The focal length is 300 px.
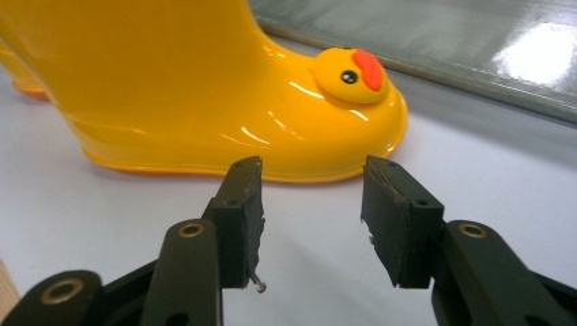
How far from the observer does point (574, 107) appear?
18.5 centimetres

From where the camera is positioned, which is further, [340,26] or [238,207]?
[340,26]

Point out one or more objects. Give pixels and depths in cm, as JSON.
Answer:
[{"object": "orange beak", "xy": [368, 69], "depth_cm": 16.0}]

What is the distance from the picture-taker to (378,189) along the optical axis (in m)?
0.087

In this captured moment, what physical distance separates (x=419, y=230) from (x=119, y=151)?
16.8 cm

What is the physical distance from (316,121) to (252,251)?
96mm

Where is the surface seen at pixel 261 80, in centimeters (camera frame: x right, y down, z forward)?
(-1.4, -4.5, 16.2)

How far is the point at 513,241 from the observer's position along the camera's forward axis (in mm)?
143

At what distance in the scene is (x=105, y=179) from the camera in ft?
0.639

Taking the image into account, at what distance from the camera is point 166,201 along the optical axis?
7.05 inches

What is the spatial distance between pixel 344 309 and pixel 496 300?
92mm

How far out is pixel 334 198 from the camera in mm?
169

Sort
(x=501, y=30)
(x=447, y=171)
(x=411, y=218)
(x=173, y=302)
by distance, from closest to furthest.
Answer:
(x=173, y=302), (x=411, y=218), (x=447, y=171), (x=501, y=30)

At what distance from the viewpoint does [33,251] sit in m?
0.164

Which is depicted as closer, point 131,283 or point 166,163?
point 131,283

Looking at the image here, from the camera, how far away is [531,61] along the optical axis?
23.2cm

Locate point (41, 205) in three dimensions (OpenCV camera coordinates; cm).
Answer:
(-15.5, 2.7, 18.5)

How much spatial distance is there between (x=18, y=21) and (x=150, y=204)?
4.19 inches
